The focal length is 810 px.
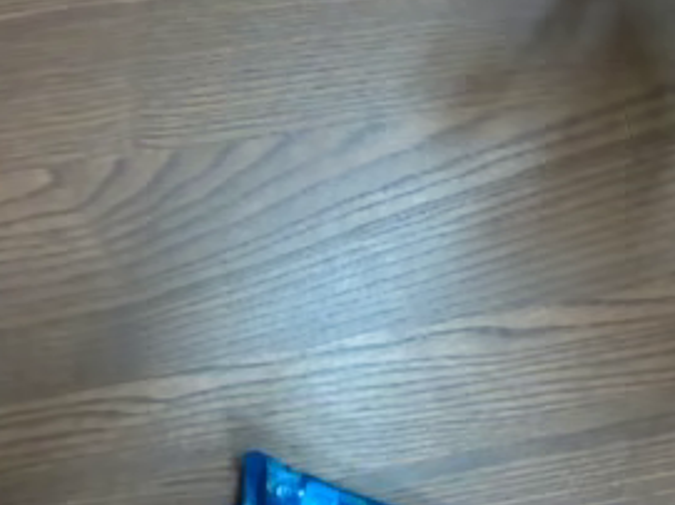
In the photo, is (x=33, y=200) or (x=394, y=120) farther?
(x=394, y=120)

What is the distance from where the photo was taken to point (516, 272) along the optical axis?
0.471 metres

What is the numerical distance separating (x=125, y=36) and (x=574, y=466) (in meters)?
0.353

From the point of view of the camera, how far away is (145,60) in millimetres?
460

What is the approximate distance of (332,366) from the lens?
44.7 centimetres

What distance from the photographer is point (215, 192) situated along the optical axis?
17.86 inches

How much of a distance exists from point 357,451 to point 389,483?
2.5cm

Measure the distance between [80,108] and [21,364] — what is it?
0.145m

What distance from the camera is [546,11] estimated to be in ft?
1.637

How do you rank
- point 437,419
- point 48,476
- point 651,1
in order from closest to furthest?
point 48,476, point 437,419, point 651,1

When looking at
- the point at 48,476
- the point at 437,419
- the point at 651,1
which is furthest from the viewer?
the point at 651,1

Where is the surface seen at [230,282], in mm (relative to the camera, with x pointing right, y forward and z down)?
(-60, 447, 17)

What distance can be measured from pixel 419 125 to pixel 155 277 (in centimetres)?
17.5

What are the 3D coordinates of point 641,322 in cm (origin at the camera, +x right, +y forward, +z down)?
(17.7, 47.6, 4.1)

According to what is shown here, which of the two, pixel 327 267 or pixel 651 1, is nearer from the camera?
pixel 327 267

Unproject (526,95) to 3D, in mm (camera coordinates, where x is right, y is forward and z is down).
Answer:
(112, 488, -93)

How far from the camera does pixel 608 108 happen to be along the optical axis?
49.5 centimetres

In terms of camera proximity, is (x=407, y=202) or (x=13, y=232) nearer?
(x=13, y=232)

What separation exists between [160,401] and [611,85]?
325mm

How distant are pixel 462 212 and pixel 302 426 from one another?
0.500ft

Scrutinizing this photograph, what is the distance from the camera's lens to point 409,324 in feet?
1.500

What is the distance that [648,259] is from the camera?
19.01 inches

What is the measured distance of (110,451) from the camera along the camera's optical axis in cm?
42.4
